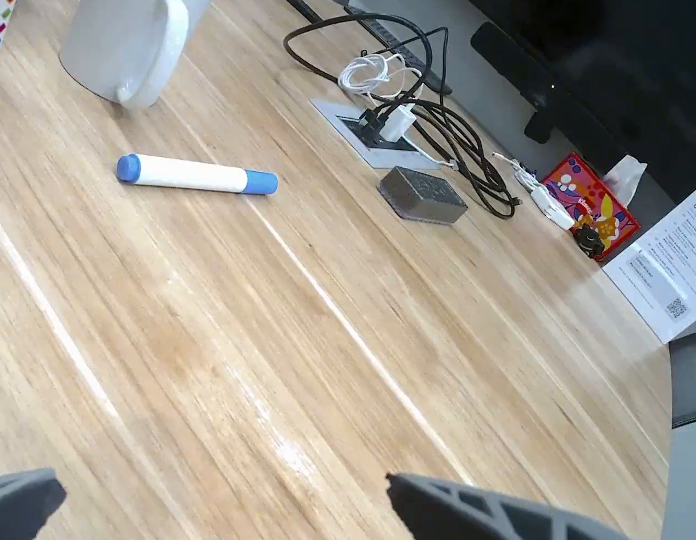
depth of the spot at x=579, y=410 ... 56.7 cm
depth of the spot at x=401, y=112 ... 70.4 cm
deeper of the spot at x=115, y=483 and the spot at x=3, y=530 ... the spot at x=115, y=483
